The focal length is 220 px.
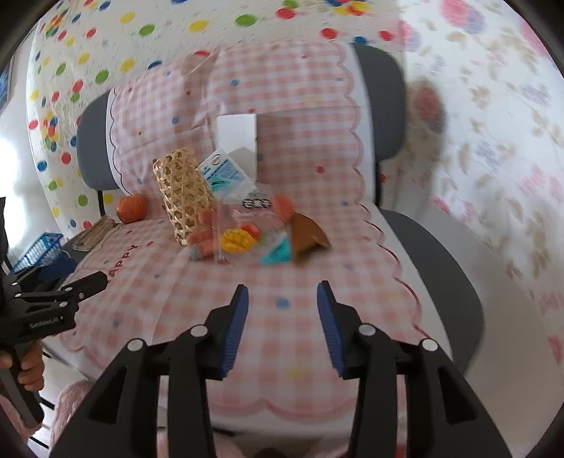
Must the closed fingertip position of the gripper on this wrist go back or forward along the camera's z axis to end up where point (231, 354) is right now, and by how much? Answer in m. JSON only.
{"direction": "back", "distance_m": 0.053}

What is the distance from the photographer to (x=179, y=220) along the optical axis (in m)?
0.29

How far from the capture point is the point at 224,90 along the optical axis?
1.072 feet

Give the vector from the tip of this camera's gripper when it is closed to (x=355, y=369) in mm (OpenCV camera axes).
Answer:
(25, 10, -67)

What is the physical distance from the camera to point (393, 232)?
31.2 cm

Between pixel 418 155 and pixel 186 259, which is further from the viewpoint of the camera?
pixel 418 155

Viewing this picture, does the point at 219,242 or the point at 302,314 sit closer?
the point at 302,314

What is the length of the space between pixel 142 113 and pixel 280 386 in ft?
1.71

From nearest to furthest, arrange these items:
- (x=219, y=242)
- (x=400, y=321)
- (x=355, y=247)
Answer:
(x=400, y=321), (x=219, y=242), (x=355, y=247)

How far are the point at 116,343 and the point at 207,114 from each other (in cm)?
39.3

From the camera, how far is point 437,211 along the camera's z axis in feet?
1.61

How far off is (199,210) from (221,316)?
23.2 centimetres

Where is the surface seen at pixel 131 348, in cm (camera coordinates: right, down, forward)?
(-5.7, 4.2, 6.0)

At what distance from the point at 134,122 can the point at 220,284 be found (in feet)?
1.33

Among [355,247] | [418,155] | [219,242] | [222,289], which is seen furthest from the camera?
[418,155]

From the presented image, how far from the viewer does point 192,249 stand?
0.904ft

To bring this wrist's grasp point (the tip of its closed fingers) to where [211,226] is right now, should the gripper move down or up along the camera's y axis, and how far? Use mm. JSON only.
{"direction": "up", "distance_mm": 52}

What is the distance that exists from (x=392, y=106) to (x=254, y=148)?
0.28 meters

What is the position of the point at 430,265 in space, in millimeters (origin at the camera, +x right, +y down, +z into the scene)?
(200, 37, 239)

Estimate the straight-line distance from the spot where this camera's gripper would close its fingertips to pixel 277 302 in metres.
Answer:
0.10

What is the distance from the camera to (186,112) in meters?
0.34

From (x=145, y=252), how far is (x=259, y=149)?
269mm

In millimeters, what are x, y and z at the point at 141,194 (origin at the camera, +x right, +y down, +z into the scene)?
(-336, -104, 438)

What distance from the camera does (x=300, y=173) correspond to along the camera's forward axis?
402 millimetres

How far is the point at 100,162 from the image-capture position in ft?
1.25

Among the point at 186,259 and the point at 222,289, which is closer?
the point at 222,289

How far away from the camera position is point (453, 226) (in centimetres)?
43.0
